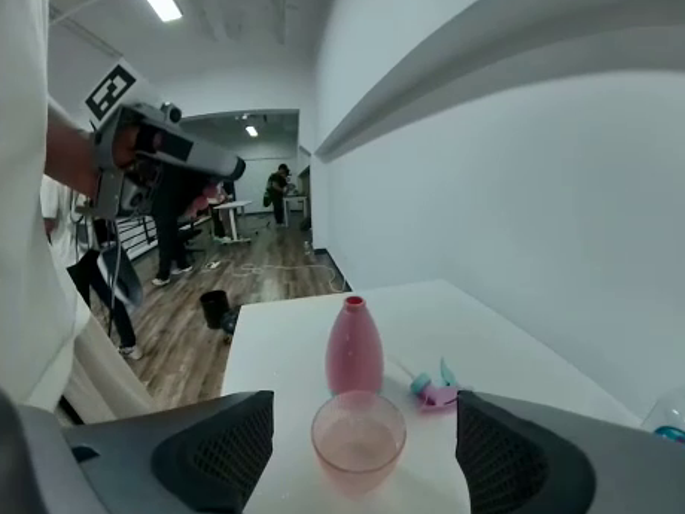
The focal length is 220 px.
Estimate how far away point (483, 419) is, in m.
0.064
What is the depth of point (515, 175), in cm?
45.2
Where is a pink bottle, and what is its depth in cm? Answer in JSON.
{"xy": [352, 349], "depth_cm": 26.9}
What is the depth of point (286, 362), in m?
0.374
